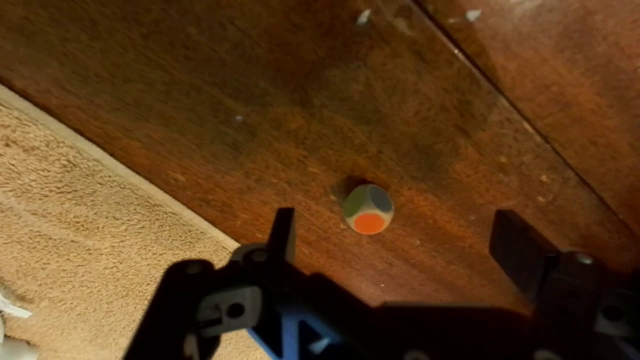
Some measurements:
the small rounded die at (369, 209) range from camera = 18.2 cm
the spot at (5, 112) z-depth = 17.2 cm
closer to camera (the spot at (578, 120) vs the spot at (135, 266)) = The spot at (578, 120)
